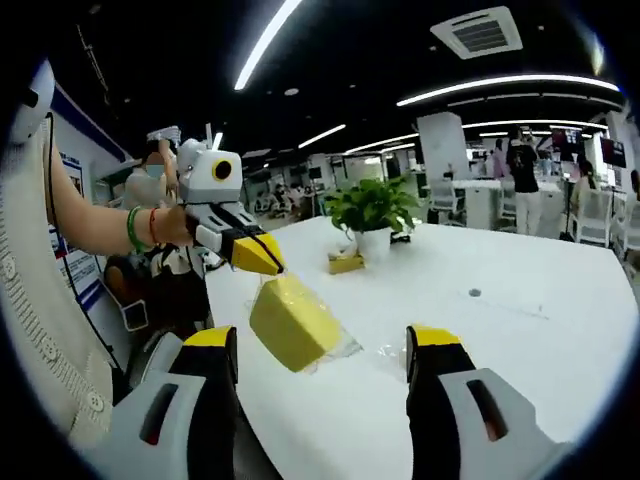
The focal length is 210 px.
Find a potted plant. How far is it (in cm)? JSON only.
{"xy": [372, 213], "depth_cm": 71.3}
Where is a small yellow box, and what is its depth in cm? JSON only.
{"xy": [346, 264], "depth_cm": 78.5}
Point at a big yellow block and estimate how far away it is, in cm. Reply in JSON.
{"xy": [293, 322], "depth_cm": 17.8}
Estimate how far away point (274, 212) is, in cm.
600.0
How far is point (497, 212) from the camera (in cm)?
234.5
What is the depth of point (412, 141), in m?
5.115
